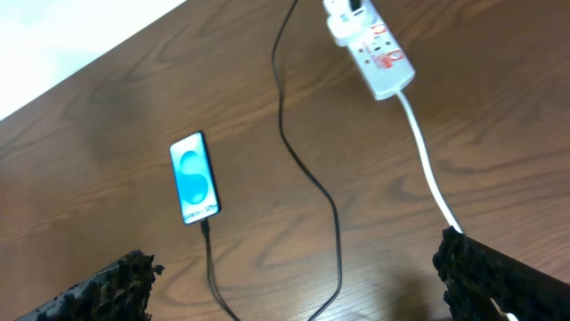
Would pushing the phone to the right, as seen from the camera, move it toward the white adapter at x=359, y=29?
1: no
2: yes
2
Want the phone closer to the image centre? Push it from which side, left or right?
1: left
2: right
1
